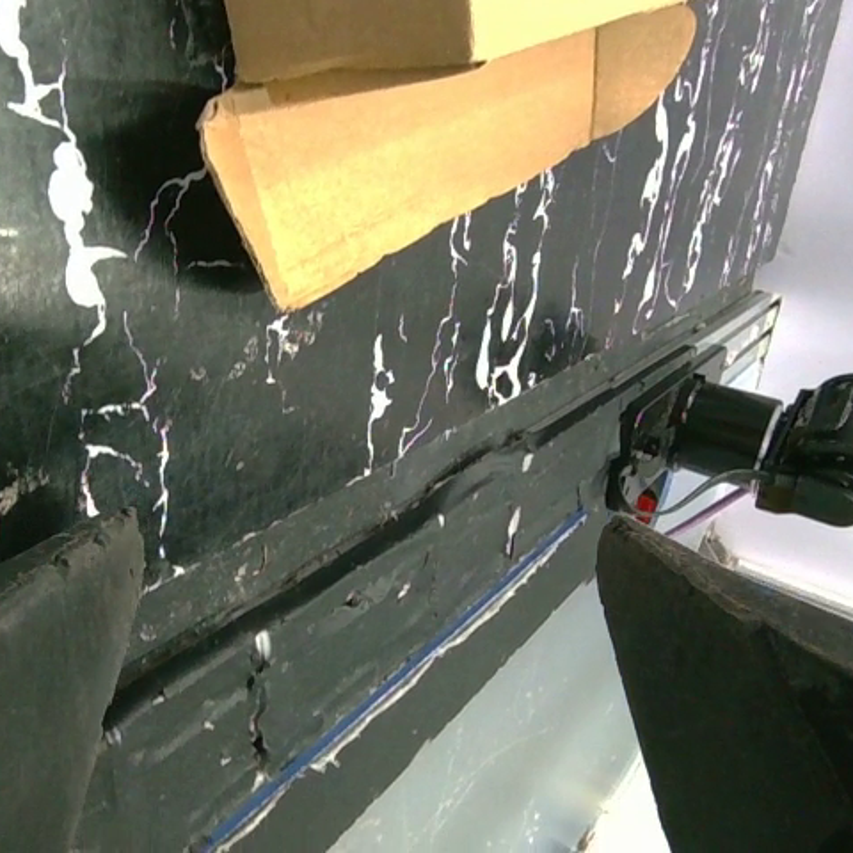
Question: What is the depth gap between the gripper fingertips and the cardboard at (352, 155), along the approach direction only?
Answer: 8.7 centimeters more.

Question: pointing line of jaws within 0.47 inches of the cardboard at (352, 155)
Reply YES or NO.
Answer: NO

